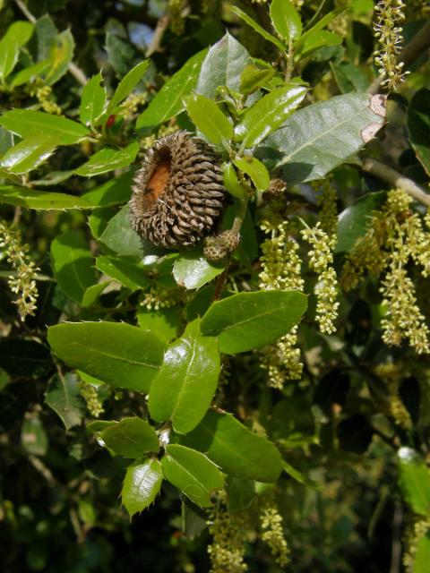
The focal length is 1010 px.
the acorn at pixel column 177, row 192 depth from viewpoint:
21cm
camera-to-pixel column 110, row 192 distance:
23cm
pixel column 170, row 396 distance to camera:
20cm
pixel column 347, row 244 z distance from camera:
25cm
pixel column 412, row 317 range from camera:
23cm
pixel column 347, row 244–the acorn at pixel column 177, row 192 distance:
6cm
